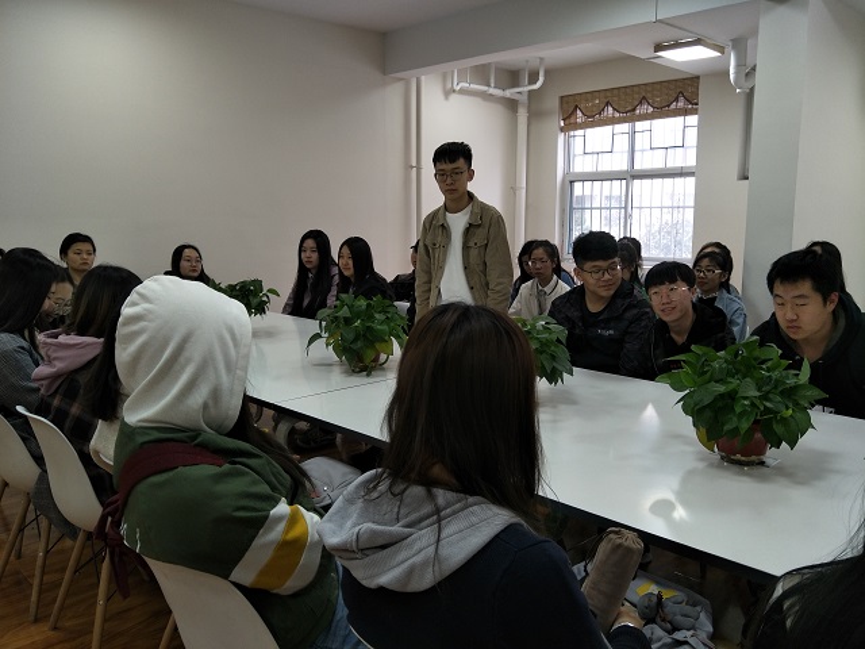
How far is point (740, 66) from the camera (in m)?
4.225
